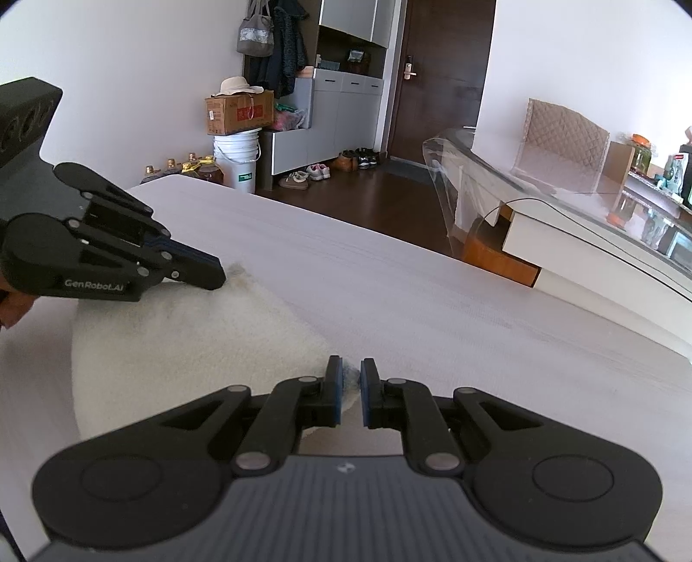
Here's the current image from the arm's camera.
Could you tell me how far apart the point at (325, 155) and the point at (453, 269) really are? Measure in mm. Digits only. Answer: 2547
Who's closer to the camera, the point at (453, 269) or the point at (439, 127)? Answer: point at (453, 269)
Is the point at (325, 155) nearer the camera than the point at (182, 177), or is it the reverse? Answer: point at (182, 177)
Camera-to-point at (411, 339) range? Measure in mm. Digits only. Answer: 213
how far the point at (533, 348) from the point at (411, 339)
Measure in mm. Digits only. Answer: 99
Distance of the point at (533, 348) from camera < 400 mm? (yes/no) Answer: yes
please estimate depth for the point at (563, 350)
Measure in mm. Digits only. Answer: 214
